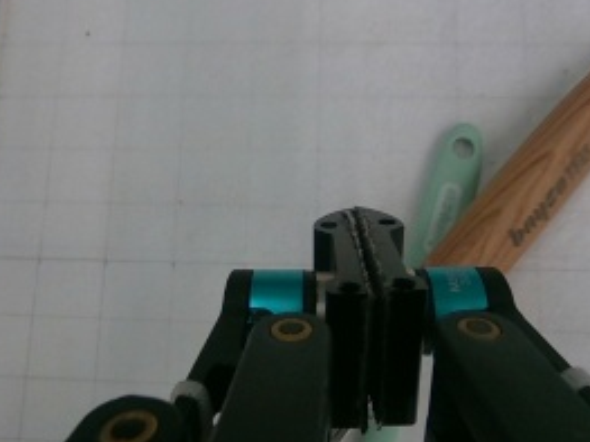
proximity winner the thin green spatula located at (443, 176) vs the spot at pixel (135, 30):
the thin green spatula located at (443, 176)
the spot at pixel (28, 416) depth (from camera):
158 millimetres
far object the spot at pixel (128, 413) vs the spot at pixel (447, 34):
the spot at pixel (447, 34)
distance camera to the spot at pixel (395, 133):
166 millimetres
